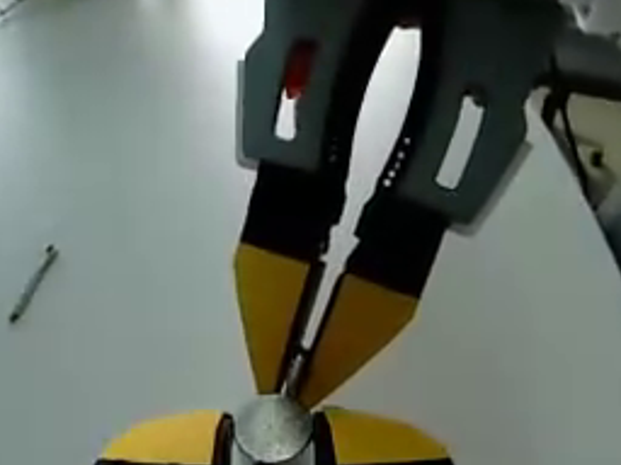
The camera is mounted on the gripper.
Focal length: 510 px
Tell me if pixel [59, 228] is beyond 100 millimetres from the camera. yes
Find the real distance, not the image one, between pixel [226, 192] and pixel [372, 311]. approx. 182 millimetres
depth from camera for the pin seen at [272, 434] approx. 125 millimetres
